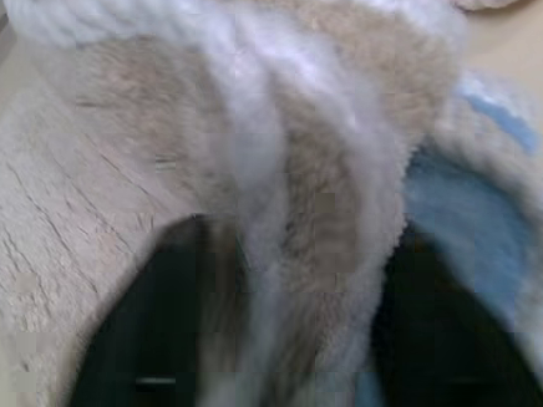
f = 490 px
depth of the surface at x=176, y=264 7.3 centimeters.
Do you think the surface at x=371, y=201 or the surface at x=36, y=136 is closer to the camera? The surface at x=371, y=201.
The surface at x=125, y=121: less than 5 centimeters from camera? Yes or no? No.
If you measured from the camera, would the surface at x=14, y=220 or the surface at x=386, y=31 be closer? The surface at x=386, y=31.
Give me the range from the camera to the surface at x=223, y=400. 7.9 centimeters.
